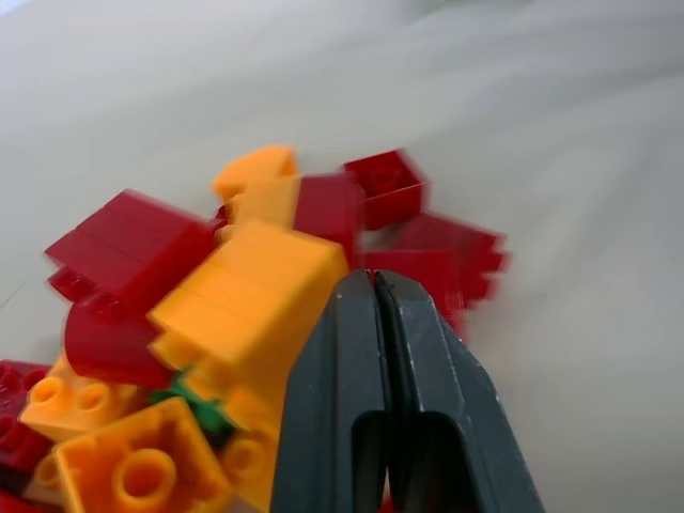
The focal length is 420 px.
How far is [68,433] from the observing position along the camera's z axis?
0.13 meters

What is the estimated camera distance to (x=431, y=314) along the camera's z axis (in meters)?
0.07

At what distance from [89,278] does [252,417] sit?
0.225 ft

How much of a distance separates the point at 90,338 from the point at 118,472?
43 millimetres

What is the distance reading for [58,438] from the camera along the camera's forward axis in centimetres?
13.1

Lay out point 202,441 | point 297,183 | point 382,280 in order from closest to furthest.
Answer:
point 382,280
point 202,441
point 297,183

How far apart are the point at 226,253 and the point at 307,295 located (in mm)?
28

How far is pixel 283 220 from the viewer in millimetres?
137

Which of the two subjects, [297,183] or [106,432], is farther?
[297,183]

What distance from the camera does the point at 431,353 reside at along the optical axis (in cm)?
6.5

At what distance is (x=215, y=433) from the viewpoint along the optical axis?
120mm

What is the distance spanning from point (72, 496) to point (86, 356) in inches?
1.60

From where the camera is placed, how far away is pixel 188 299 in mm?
112

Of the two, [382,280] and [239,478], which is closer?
[382,280]

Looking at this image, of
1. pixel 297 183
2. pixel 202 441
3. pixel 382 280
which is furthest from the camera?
pixel 297 183

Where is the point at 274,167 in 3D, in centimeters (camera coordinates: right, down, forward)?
(-3.3, -4.4, 20.2)

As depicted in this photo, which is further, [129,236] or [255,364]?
[129,236]

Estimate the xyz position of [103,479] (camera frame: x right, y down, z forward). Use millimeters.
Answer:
(-61, 57, 107)

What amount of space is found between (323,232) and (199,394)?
58mm

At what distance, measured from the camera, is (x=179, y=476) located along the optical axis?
0.12 m

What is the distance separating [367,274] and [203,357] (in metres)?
0.05

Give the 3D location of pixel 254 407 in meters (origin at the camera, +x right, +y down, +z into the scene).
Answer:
(-0.022, 0.038, 0.106)

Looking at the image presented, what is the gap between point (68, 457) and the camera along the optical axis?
0.11 metres
